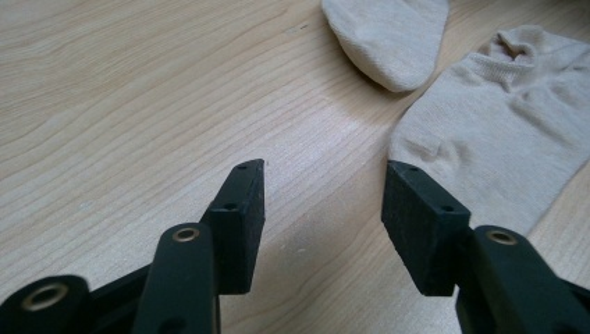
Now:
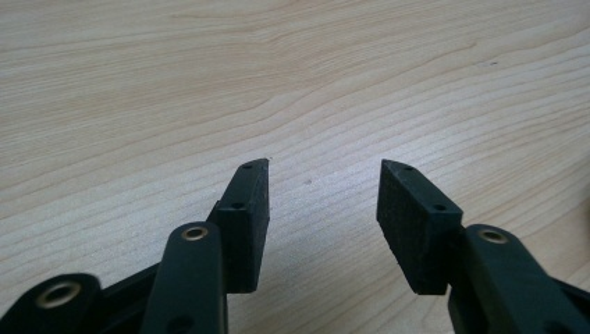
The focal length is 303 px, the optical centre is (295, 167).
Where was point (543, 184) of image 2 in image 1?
[344, 141]
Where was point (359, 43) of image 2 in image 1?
[159, 34]
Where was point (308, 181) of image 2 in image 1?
[87, 204]
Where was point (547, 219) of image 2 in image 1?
[346, 176]
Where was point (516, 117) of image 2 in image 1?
[323, 78]
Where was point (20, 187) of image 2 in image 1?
out of view
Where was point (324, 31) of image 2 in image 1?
[120, 28]
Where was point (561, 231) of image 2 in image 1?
[358, 185]
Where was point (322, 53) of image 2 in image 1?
[114, 54]
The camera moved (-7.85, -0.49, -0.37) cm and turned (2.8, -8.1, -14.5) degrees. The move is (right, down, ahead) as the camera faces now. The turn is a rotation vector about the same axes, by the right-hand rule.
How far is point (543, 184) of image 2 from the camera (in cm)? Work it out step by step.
Same point in image 1: (344, 141)
Lens distortion: small
With the camera's turn undone = (344, 141) rotated by (-2.8, 8.1, 14.5) degrees = (392, 174)
Parallax in x = 392 − 543 = -151 px
Pixels from centre = 392 − 295 = 97 px
Depth = (focal length × move right − pixels from centre × move ahead) / parallax = (303 × (-7.85) − 97 × (-0.37)) / (-151) = (-2378.55 − (-35.89)) / (-151) = -2342.66 / (-151) = 15.5 cm
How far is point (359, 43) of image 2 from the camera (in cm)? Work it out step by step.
Same point in image 1: (159, 34)
Lens distortion: small
With the camera's turn undone = (159, 34) rotated by (-2.8, 8.1, 14.5) degrees = (242, 34)
Parallax in x = 242 − 359 = -117 px
Pixels from centre = 242 − 295 = -53 px
Depth = (focal length × move right − pixels from centre × move ahead) / parallax = (303 × (-7.85) − (-53) × (-0.37)) / (-117) = (-2378.55 − 19.61) / (-117) = -2398.16 / (-117) = 20.5 cm
